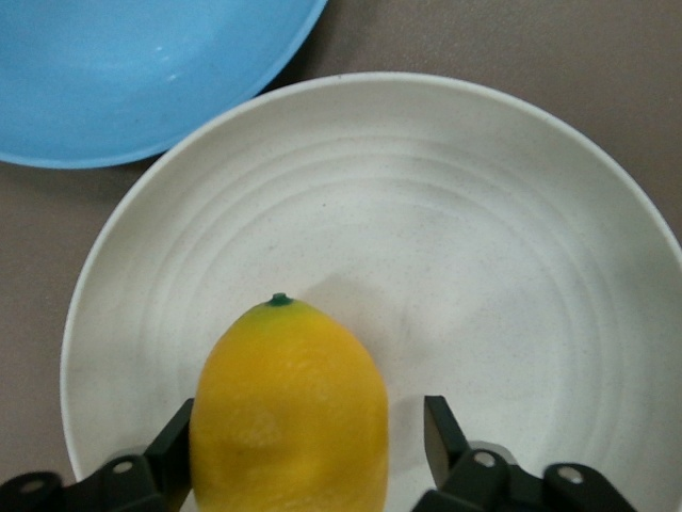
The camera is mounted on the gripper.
Report the depth value at pixel column 441, row 81. In cm, please.
Answer: 12.4
Where along the depth axis is pixel column 220, row 390, counting from the camera, in cm?
Answer: 11.5
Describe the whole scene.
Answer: A yellow lemon with a green tip sits at the bottom of the view, between two black gripper fingers. Behind it is a large off-white plate with faint circular ridges, and part of a blue dish shows in the upper left. Both dishes rest on a plain brownish-grey surface.
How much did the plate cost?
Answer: Can't tell from the photo.
What's the depth of pixel column 392, row 66 in this frame, in cm?
Answer: 15.9
What's the distance to the lemon @ column 290, row 405 from the camera position, in cm?
Answer: 11.1
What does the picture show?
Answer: A robot gripper's black fingers are on either side of a yellow lemon over a white plate, with a blue dish nearby.
